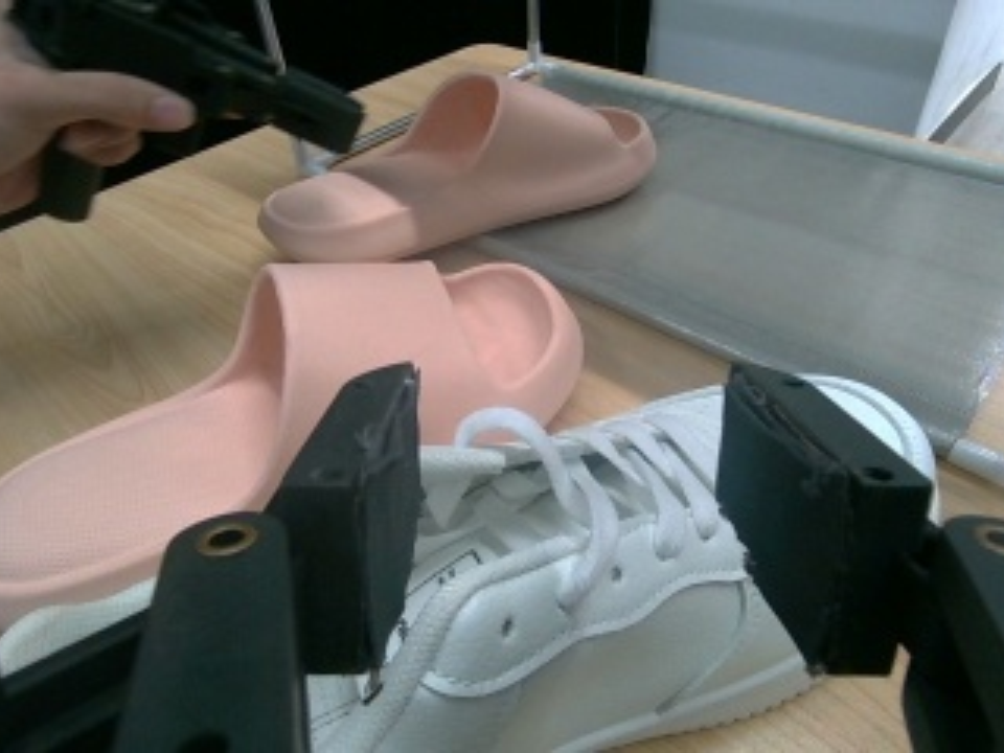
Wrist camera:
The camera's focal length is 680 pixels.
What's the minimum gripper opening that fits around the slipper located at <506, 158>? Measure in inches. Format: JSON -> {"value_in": 3.5}
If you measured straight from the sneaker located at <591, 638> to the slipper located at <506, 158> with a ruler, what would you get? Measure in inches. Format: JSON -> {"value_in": 12.4}
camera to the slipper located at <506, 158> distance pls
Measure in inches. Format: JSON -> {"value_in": 15.8}
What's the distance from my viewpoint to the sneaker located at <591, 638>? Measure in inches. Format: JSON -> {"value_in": 5.8}
